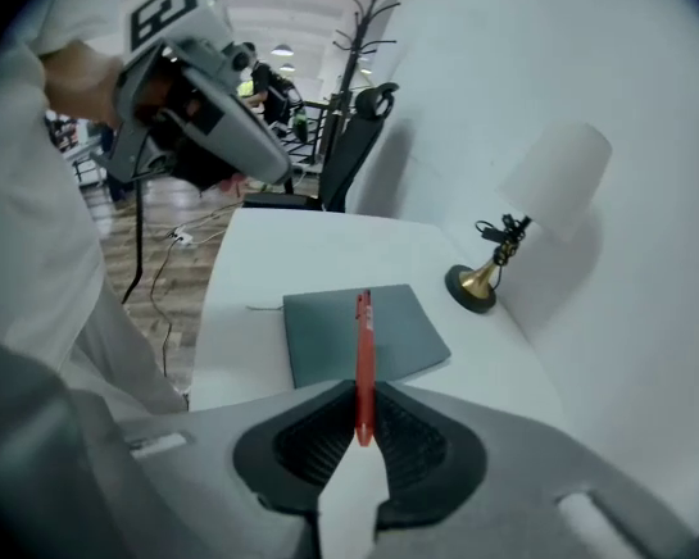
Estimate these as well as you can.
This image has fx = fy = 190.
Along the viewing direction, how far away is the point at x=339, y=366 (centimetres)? 22.2cm
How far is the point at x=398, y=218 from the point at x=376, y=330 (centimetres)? 73.7cm
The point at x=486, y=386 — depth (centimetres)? 24.3cm
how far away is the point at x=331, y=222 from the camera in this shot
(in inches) 18.5in
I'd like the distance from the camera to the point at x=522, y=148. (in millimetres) 319mm
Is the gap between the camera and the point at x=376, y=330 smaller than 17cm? no
